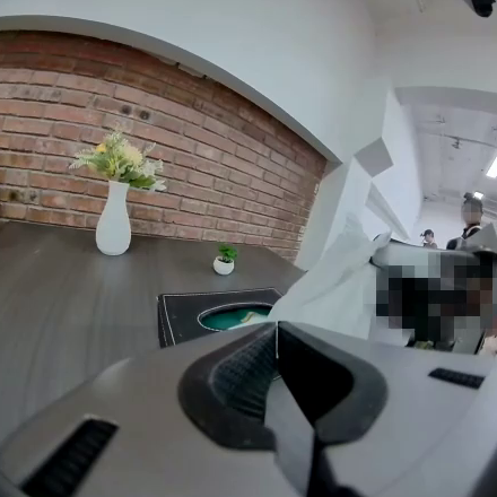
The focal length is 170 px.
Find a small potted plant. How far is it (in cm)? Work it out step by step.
Pixel: (224, 264)
Edges: (221, 273), (228, 245)
Size in pixels = sqrt((228 - 221)^2 + (273 - 245)^2) = 29 px
True size: about 9.0 cm
Depth = focal length * true size / size in pixels = 170 * 9.0 / 29 = 52.8 cm
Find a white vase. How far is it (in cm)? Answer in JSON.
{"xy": [116, 223], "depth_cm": 37.0}
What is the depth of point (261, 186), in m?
0.872
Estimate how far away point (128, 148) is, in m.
0.325
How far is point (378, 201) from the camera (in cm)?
183.7
